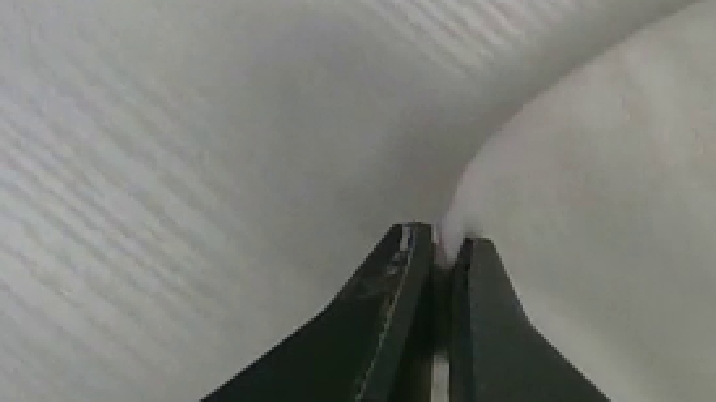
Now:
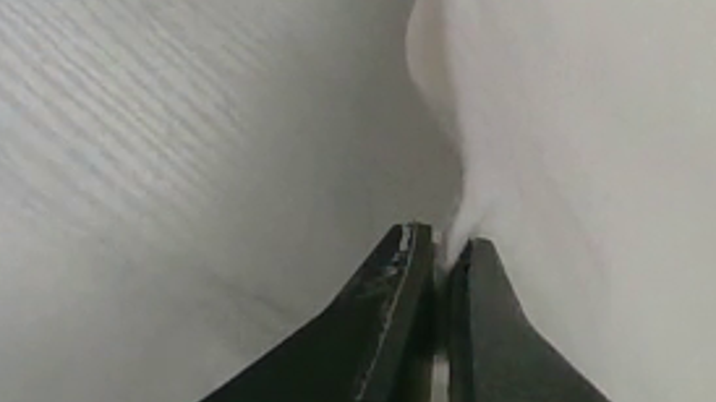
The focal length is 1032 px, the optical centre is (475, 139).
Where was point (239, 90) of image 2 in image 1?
[388, 96]
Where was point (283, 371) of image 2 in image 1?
on the gripper
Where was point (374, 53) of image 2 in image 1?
[582, 44]
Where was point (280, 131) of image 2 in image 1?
[443, 153]
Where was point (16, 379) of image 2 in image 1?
out of view
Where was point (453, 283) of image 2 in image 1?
on the gripper
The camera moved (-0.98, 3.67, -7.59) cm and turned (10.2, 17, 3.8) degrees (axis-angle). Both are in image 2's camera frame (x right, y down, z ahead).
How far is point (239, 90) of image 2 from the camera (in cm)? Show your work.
In image 1: (388, 96)
Lens distortion: small
Corrected for the turn = (388, 96) rotated by (-10.2, -17, -3.8) degrees = (62, 303)
Disparity in y = 303 - 90 = 213 px
Pixels from centre = 303 - 139 = 164 px
Depth = (focal length * move down - pixels from centre * move ahead) / disparity = (1032 * 3.67 - 164 * (-7.59)) / 213 = (3787.44 - (-1244.76)) / 213 = 5032.2 / 213 = 23.6 cm
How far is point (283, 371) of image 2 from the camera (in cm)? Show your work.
In image 1: it moves with the camera, so can't triangulate
Depth ~ 9.2 cm
